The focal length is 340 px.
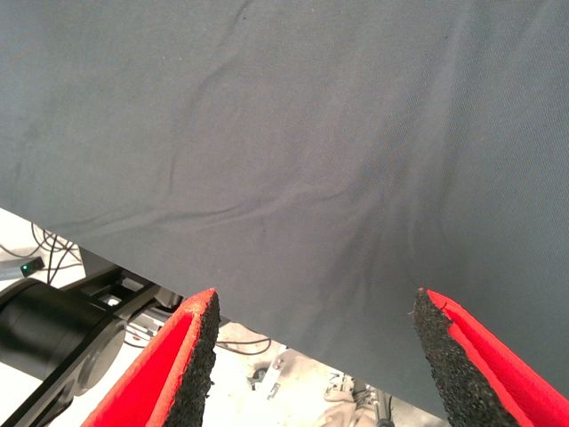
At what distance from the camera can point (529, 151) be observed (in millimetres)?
224

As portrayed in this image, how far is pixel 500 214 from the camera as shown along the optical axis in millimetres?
239

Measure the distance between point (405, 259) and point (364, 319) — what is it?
0.06 metres

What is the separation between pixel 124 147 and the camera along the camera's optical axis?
254 mm

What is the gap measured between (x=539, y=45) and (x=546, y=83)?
0.90 inches

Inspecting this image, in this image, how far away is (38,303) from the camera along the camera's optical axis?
516mm

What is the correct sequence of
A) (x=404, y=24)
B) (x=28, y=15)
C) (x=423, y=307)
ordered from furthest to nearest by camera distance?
1. (x=28, y=15)
2. (x=404, y=24)
3. (x=423, y=307)

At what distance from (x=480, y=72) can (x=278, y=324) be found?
23.4cm

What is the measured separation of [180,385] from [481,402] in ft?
0.19

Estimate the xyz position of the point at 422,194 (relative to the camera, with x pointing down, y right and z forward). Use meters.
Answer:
(-0.018, 0.095, 0.240)

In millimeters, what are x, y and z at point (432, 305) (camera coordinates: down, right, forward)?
(22, 37, 87)

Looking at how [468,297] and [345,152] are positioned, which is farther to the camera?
[468,297]

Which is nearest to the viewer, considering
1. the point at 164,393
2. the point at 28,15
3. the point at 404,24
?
the point at 164,393

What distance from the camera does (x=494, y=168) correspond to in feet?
0.75

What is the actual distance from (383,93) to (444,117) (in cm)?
4.3

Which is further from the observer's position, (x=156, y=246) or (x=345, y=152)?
(x=156, y=246)

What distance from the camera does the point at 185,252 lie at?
0.28 m

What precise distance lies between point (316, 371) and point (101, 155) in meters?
1.23

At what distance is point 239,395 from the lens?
1.38m

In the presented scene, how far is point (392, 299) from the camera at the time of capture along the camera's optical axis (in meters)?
0.27

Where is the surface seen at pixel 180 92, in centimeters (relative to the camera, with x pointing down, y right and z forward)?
(-8.8, -7.4, 23.6)

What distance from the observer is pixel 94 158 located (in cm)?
26.0
